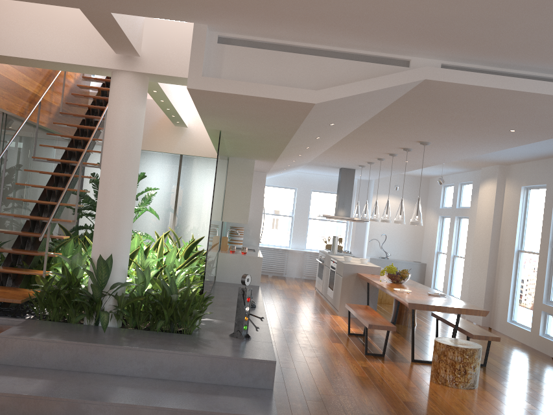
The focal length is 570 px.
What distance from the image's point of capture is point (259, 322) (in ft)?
19.2

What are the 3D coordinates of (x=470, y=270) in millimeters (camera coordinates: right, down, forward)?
(3572, 1153, 10597)

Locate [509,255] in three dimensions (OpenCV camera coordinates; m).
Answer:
(3.70, 0.77, 9.12)

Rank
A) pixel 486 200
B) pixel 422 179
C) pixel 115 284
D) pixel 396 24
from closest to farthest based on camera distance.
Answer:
pixel 396 24
pixel 115 284
pixel 486 200
pixel 422 179

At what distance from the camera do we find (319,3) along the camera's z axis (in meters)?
3.27

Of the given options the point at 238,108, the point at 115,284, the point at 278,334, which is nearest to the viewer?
the point at 238,108

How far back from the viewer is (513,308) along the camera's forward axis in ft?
29.3

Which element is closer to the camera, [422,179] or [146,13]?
[146,13]

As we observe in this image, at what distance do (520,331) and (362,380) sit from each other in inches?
163

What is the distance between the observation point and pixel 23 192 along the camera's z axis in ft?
23.5

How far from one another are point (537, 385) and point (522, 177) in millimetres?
3946

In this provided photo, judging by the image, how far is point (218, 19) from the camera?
3.73 meters

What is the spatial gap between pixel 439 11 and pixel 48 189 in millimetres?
4809

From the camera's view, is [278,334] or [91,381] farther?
[278,334]

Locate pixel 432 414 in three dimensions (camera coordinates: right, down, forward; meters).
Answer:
(1.28, 1.69, 4.71)

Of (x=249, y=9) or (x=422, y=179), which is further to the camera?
(x=422, y=179)

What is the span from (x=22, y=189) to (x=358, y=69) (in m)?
4.88

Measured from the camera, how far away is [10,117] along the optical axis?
21.5 ft

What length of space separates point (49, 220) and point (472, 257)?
750cm

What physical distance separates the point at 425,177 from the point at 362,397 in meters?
9.30

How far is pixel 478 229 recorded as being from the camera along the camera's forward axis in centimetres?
1012

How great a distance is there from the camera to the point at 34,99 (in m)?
6.88

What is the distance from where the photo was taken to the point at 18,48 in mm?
4896
